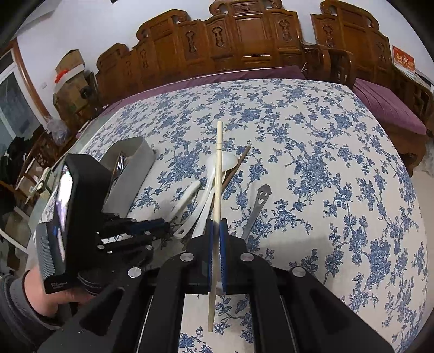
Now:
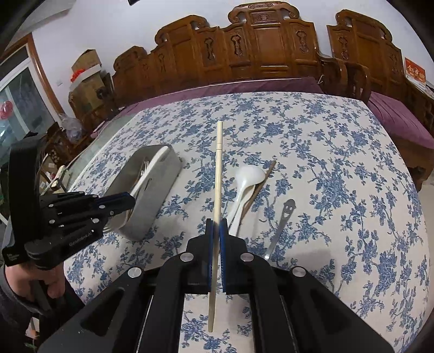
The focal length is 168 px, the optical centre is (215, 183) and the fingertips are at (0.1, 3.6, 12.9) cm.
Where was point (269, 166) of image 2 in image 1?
[243, 151]
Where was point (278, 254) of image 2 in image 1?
[252, 245]
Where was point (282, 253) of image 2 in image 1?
[256, 244]
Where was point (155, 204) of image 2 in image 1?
[129, 197]
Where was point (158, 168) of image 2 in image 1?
[129, 161]
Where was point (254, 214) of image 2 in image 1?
[226, 202]
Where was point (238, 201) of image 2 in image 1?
[208, 189]
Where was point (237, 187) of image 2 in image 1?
[208, 174]
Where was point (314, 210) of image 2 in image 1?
[292, 195]
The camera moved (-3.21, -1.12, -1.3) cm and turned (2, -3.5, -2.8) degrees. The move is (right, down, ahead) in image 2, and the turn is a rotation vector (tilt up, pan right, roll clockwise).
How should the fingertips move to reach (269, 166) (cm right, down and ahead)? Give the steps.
Same point in image 1: (243, 151)
Lens distortion: too large to triangulate
Depth ≈ 30.6 cm
Right of the camera ≈ 10.2 cm
Down from the camera ≈ -3.2 cm
Offset = (right, down, depth) − fingertips = (10.2, -3.2, 30.6) − (0.1, 3.6, 12.9) = (10.1, -6.8, 17.7) cm
Between the fingers? no
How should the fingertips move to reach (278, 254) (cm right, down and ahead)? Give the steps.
Same point in image 1: (252, 245)
Lens distortion: too large to triangulate
Depth ≈ 20.0 cm
Right of the camera ≈ 8.5 cm
Down from the camera ≈ 9.7 cm
Offset = (right, down, depth) − fingertips = (8.5, 9.7, 20.0) − (0.1, 3.6, 12.9) = (8.4, 6.1, 7.1) cm
Between the fingers? no
